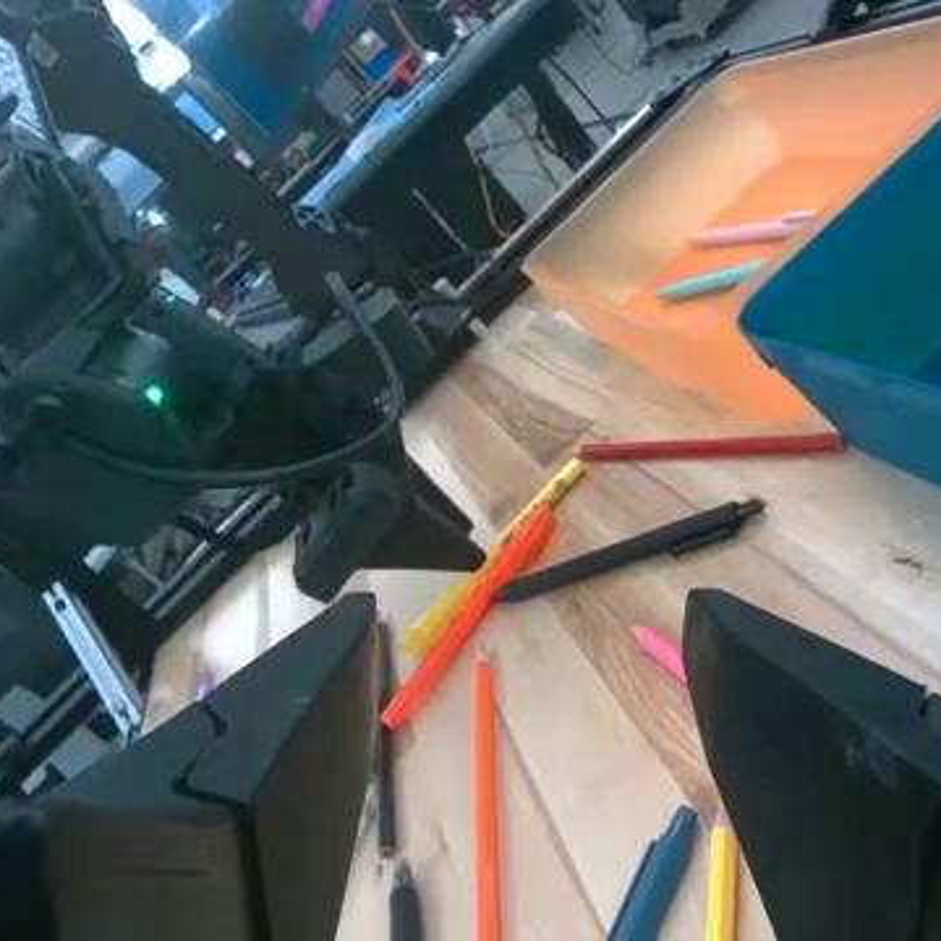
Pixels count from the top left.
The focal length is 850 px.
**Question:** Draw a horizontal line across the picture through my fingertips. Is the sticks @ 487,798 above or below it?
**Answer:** below

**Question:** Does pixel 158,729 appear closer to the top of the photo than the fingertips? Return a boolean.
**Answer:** false

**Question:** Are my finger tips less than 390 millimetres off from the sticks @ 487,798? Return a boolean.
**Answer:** true

